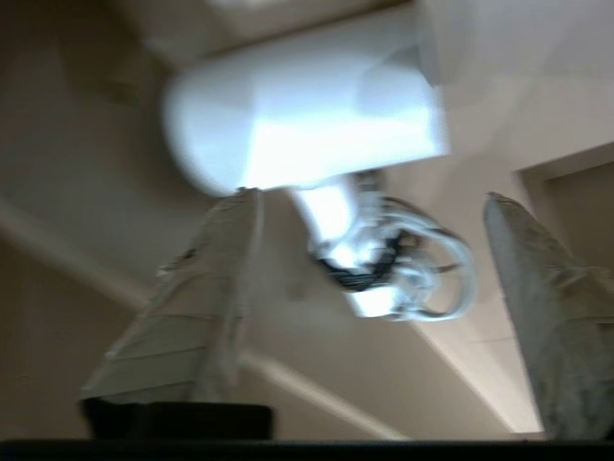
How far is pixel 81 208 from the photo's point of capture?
198 millimetres

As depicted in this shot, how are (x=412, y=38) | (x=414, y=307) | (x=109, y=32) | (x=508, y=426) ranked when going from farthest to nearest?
(x=508, y=426) > (x=414, y=307) > (x=109, y=32) > (x=412, y=38)

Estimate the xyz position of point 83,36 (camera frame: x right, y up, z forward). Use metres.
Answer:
(-0.109, 0.095, 0.210)

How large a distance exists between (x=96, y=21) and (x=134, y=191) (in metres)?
0.088

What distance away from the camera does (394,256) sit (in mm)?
282

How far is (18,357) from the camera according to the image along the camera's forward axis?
0.557 ft

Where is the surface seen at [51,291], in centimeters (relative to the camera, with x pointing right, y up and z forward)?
(-10.8, -2.6, 18.3)

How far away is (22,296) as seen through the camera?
0.573ft

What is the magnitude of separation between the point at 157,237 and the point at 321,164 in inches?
3.88

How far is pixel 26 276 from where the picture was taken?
0.177 meters

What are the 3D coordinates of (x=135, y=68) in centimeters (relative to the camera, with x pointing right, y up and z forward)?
(-9.2, 8.7, 23.0)

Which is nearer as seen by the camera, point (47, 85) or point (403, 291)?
point (47, 85)

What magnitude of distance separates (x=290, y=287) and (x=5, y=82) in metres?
0.183

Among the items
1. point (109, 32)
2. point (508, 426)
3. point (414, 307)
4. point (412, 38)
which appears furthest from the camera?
point (508, 426)

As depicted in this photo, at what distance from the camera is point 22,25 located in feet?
0.622

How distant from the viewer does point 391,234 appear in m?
0.277

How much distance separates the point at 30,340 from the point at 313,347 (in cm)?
17.3

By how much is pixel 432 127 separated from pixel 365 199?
0.080m

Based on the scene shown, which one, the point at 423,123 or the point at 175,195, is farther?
the point at 175,195

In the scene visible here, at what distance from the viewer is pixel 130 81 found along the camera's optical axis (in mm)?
226

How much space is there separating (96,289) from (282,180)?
10.0 centimetres

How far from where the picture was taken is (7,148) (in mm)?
178

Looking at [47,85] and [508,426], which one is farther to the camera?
[508,426]
